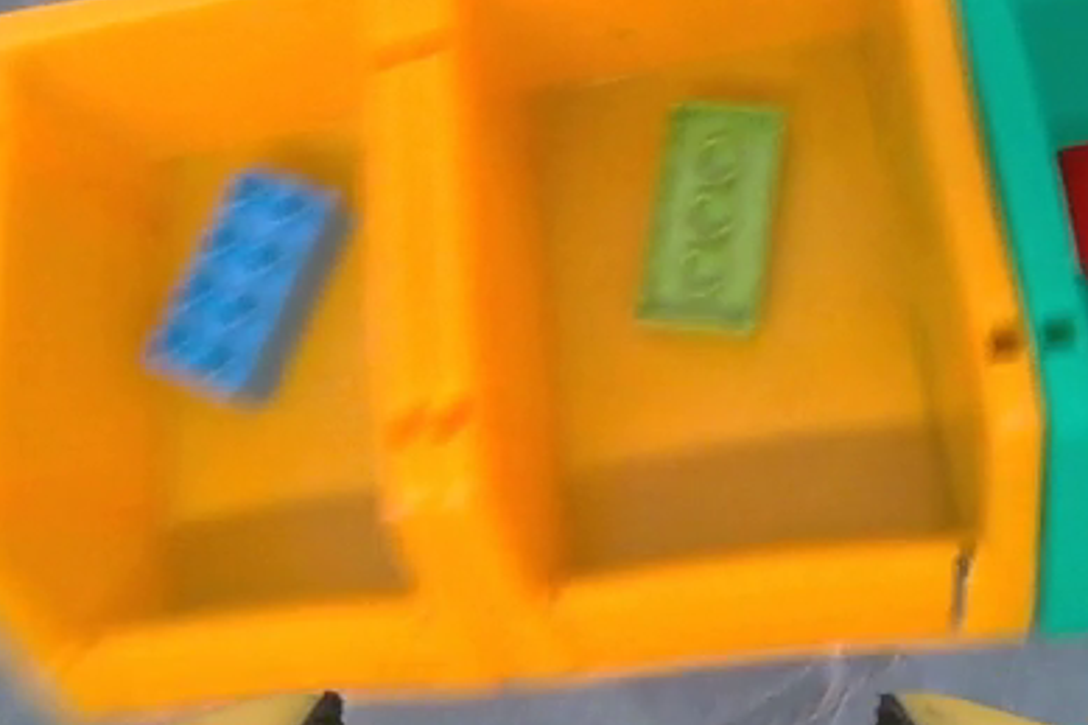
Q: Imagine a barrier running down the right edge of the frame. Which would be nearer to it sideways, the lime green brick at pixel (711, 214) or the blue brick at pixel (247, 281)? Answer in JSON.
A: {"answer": "the lime green brick"}
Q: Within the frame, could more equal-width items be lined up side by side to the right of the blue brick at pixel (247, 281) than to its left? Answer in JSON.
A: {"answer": "yes"}
